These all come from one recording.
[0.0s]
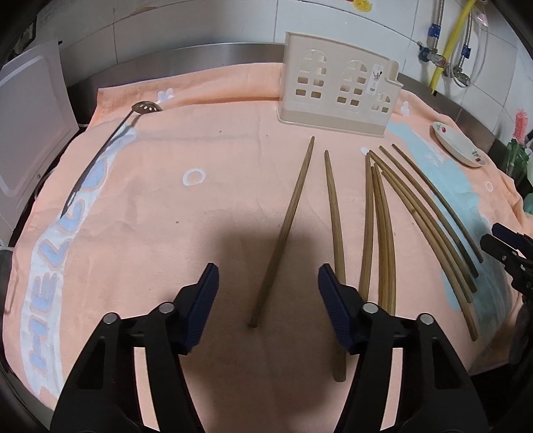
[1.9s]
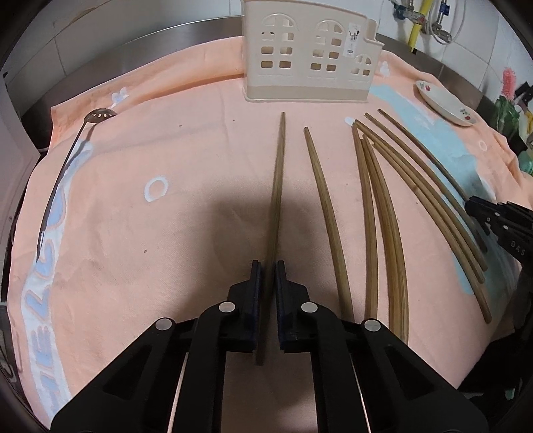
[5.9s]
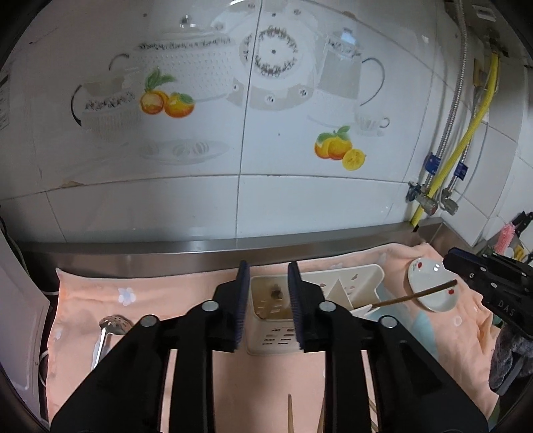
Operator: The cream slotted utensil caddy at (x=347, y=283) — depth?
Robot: 28.0 cm
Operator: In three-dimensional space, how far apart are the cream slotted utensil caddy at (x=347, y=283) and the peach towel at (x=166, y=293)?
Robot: 29.1 cm
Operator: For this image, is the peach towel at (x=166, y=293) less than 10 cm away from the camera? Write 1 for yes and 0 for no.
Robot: 0
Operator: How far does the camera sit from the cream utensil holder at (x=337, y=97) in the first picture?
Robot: 24.8 cm
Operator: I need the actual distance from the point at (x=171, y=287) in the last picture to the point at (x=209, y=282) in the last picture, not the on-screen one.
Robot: 6.9 cm
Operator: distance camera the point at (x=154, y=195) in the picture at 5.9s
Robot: 24.6 cm
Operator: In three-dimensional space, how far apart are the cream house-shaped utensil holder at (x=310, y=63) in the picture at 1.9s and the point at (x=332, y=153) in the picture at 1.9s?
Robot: 12.7 cm
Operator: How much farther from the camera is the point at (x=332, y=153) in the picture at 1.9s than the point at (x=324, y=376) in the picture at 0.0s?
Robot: 8.8 cm
